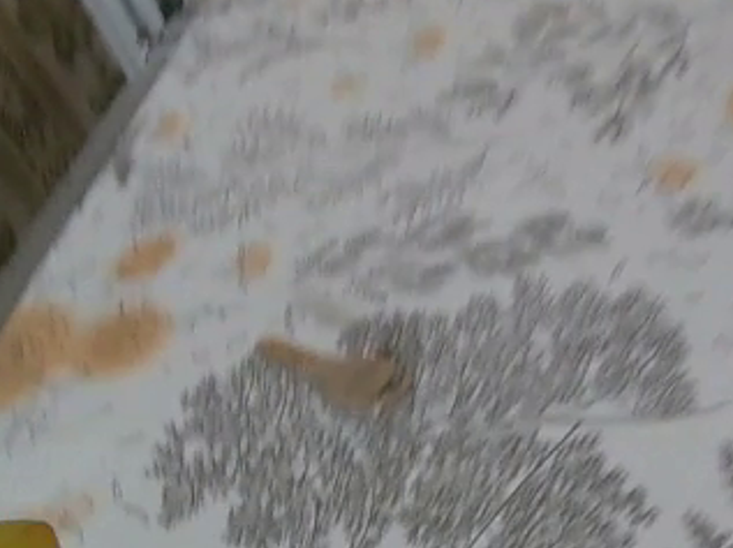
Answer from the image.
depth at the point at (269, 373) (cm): 28.3
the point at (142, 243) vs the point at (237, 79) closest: point at (142, 243)
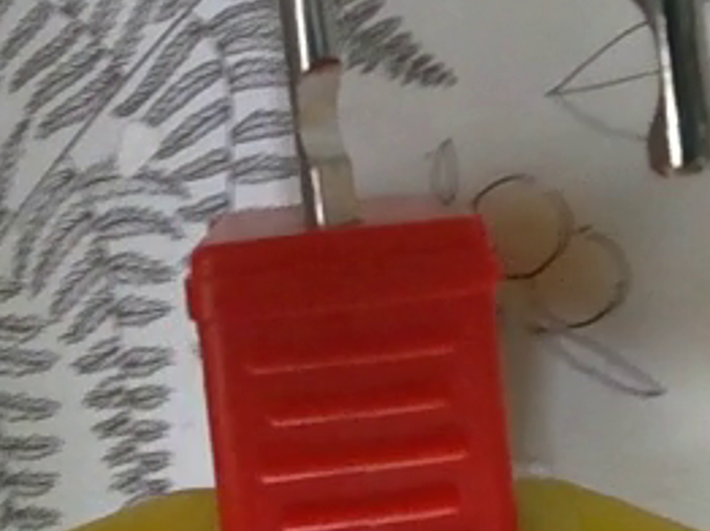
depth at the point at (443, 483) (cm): 7.5
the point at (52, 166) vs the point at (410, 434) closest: point at (410, 434)
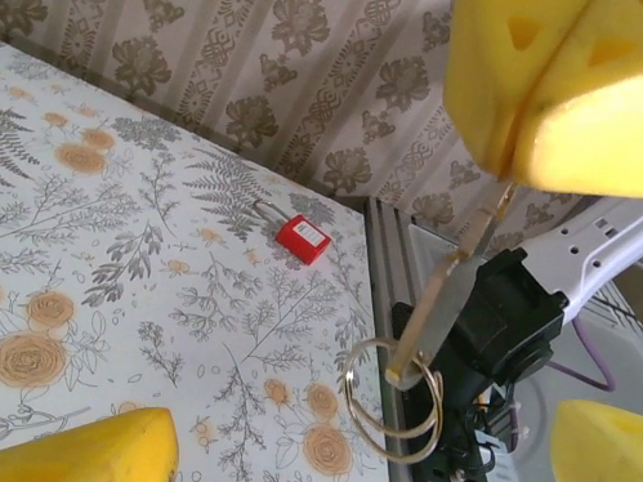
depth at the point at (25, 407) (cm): 28.6
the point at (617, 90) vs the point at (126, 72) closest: point at (617, 90)
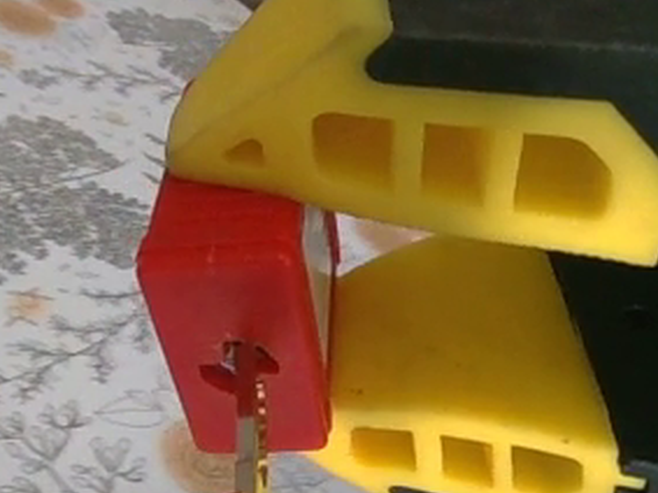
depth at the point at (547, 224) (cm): 10.3
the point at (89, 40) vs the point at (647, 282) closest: point at (647, 282)
